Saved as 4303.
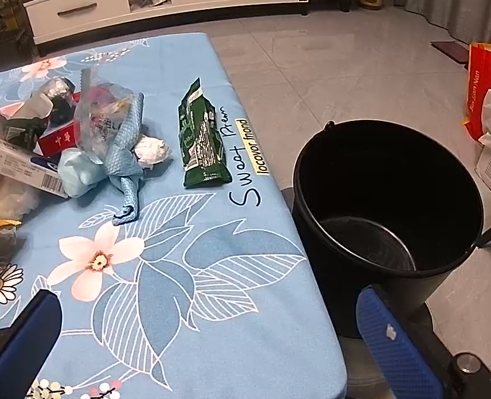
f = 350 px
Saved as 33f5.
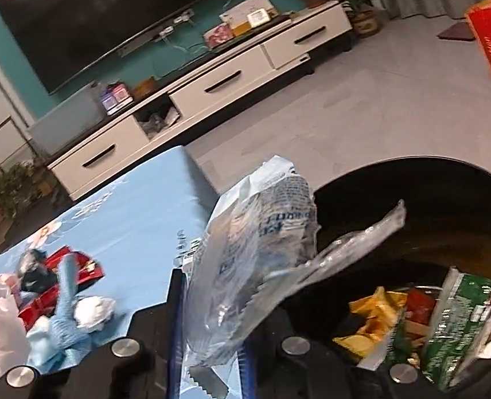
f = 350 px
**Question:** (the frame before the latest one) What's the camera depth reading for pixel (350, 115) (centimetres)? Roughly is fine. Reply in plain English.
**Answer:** It's about 120 cm away.

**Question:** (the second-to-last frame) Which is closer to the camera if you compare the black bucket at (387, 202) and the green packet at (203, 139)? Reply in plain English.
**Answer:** Pretty sure it's the green packet.

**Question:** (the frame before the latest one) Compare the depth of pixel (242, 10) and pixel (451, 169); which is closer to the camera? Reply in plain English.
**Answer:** Pixel (451, 169) is in front.

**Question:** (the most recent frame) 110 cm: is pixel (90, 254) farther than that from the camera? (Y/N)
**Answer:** N

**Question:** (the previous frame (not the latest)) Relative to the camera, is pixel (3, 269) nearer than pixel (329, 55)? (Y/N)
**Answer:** Y

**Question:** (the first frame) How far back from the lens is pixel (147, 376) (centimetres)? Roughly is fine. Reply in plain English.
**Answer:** 23 cm.

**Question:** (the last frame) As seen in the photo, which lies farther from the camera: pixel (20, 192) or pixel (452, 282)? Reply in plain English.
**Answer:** Pixel (20, 192) is deeper.

